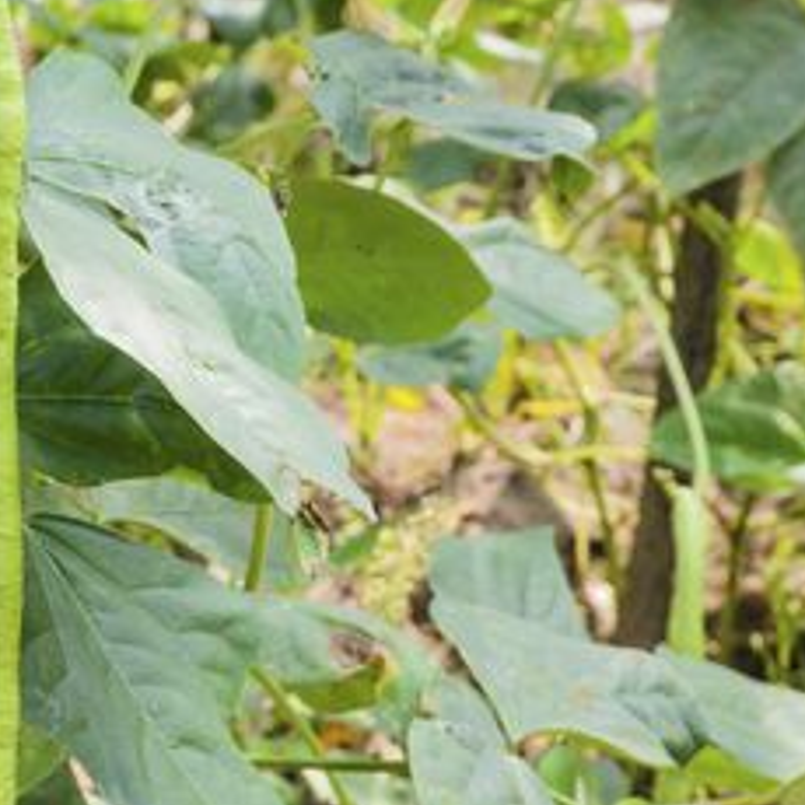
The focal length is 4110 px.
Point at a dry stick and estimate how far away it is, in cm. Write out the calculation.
Location: (698, 369)
Opposite edges: (635, 645), (719, 180)
Span in pixels = √((719 - 635)² + (645 - 180)²) = 473 px
Physical span ≈ 20.1 cm
Distance = focal length · physical span / span in pixels = 4110 · 20.1 / 473 = 174.7 cm
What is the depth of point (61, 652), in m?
0.988
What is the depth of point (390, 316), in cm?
116.1
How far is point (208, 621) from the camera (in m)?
1.018
